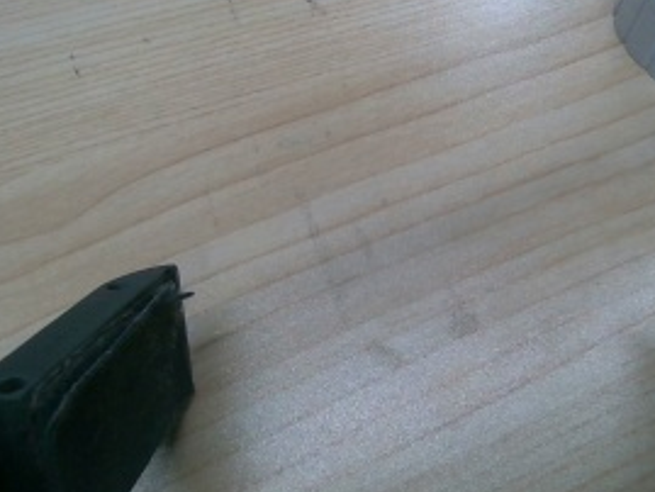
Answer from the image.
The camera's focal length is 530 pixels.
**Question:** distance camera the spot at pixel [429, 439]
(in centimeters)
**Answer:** 9.0

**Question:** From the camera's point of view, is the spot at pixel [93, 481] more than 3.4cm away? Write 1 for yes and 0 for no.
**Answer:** 1

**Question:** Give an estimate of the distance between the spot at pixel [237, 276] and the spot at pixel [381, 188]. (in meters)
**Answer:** 0.036

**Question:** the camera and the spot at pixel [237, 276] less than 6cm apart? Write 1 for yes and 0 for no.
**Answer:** 0

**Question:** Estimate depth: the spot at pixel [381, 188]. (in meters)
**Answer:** 0.115

